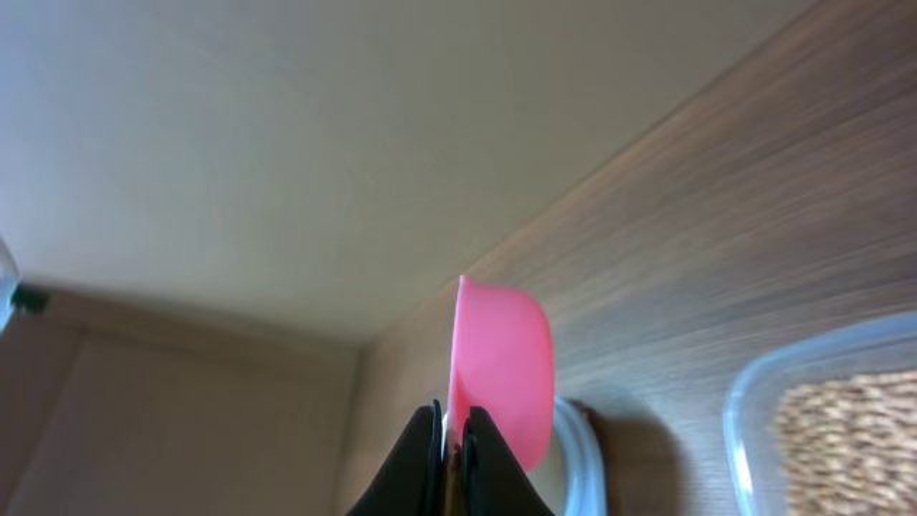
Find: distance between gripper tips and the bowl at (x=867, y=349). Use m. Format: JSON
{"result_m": 0.242}
